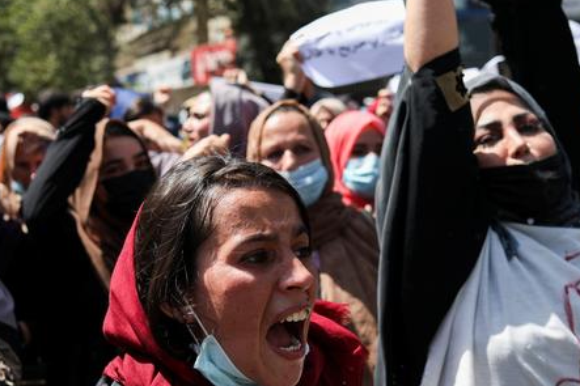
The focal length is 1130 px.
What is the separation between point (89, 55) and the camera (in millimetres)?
26576

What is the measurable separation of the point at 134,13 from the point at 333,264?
2730 centimetres

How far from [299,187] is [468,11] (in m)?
20.6

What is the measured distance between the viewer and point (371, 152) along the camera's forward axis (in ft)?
15.7

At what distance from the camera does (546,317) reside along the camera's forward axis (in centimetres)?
253

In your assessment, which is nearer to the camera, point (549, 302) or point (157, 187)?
point (157, 187)

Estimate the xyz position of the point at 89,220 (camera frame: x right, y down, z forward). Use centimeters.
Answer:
(-71, 10, 395)

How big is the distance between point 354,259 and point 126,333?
186cm

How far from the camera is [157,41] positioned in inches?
1464

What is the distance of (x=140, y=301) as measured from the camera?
6.72ft

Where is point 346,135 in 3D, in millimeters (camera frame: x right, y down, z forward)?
(236, -242, 4790)

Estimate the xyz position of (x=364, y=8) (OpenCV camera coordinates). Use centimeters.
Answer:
(29, -73, 452)

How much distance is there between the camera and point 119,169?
162 inches

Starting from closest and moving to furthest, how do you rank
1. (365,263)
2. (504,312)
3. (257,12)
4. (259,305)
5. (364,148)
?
(259,305) < (504,312) < (365,263) < (364,148) < (257,12)

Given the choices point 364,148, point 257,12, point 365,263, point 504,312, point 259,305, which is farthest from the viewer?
point 257,12

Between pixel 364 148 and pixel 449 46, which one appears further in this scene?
pixel 364 148

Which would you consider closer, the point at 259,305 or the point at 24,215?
the point at 259,305

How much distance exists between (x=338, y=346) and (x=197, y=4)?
74.0 feet

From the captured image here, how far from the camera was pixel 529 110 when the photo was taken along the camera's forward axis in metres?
2.90

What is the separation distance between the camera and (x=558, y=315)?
8.33ft

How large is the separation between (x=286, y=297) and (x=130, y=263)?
1.02ft

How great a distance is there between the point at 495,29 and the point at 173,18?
2312 centimetres

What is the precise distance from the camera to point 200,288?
2.04m
